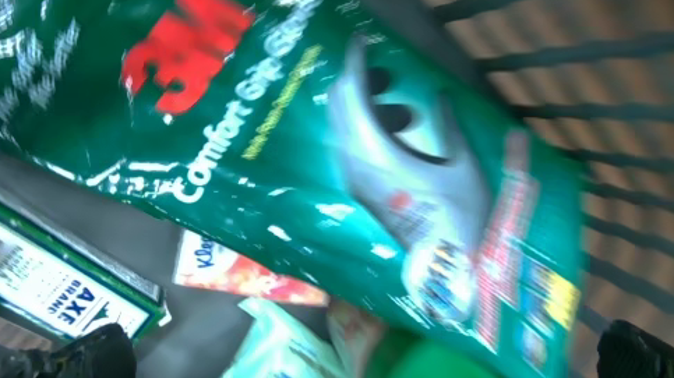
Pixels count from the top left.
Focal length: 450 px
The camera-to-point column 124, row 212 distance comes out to 21.5 centimetres.
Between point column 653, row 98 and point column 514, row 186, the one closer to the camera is point column 653, row 98.
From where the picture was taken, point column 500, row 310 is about 19.4 centimetres away.
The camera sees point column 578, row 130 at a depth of 22.0 centimetres.
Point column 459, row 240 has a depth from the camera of 19.6 centimetres.
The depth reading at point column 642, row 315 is 23.3 centimetres.
